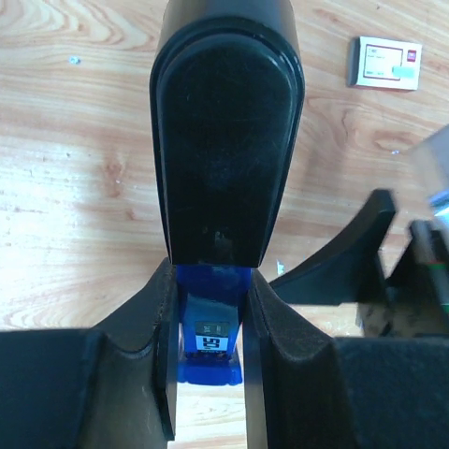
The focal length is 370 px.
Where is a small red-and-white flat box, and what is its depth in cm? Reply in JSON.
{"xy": [386, 63], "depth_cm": 31.3}
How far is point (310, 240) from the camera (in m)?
0.342
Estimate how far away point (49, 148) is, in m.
0.249
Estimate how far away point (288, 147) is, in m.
0.080
